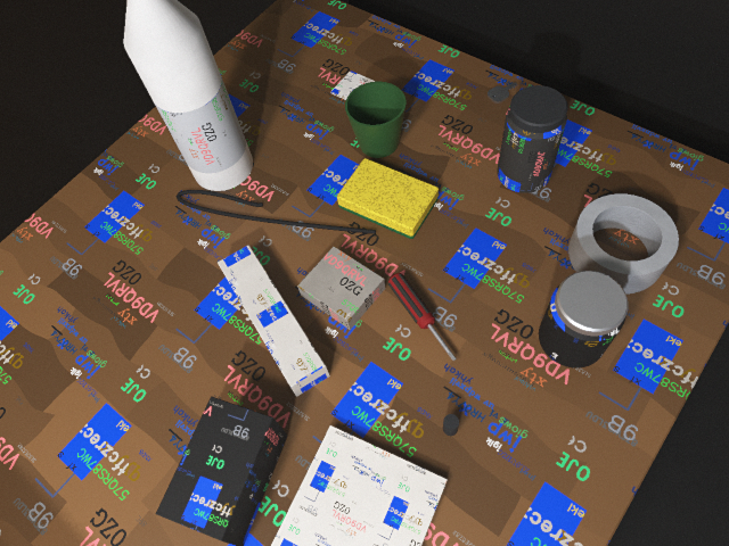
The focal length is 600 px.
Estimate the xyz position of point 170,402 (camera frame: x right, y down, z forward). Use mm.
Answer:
(-228, 151, 698)

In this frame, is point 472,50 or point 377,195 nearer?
point 377,195

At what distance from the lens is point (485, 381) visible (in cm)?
67.7

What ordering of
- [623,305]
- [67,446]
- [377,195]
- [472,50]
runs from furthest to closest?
[472,50] → [377,195] → [67,446] → [623,305]

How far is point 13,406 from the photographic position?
0.71 metres

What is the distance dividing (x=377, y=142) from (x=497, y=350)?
1.051 ft

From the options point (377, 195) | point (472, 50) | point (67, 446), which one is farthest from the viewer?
point (472, 50)

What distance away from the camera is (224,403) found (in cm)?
61.3

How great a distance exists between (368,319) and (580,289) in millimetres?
247

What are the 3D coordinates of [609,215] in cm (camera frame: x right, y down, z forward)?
(29.8, -7.0, 73.4)

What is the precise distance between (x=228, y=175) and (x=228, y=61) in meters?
0.26

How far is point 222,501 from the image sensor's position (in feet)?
1.86

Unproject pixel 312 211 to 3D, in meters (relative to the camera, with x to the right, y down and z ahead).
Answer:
(-0.071, -0.084, 0.813)

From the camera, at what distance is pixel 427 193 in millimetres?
778

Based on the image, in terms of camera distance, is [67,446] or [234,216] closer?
[67,446]

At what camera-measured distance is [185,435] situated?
67.7 cm

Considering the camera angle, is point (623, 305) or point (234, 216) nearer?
point (623, 305)

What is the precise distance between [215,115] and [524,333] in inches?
17.95

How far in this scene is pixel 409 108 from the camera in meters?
0.89

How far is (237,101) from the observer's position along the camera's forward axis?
3.040 ft

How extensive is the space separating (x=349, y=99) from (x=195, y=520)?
54.4 cm

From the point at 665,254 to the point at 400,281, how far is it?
0.985 feet

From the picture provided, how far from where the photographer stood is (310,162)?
0.85m
